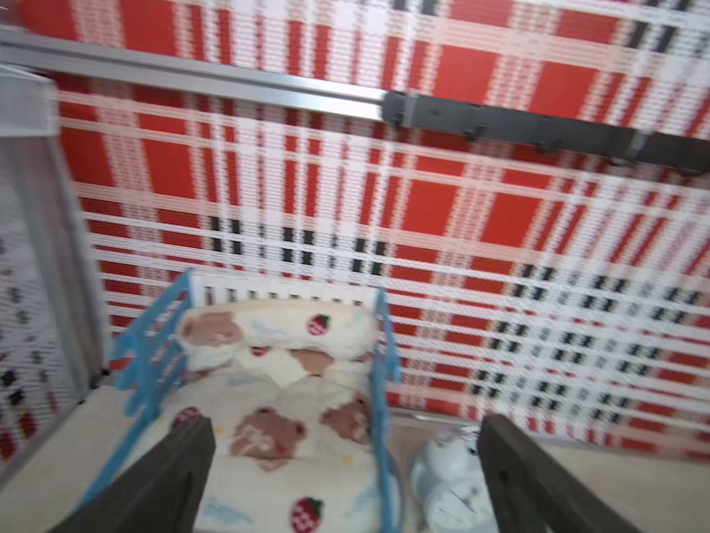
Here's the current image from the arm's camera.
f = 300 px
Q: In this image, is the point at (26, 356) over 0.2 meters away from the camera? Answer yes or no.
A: Yes
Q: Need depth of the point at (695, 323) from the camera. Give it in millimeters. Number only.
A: 494
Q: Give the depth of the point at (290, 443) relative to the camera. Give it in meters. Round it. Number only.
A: 0.34
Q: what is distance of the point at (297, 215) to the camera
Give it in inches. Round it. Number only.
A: 17
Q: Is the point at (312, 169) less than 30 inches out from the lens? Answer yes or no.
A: Yes
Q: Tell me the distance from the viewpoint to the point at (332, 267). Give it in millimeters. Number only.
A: 467
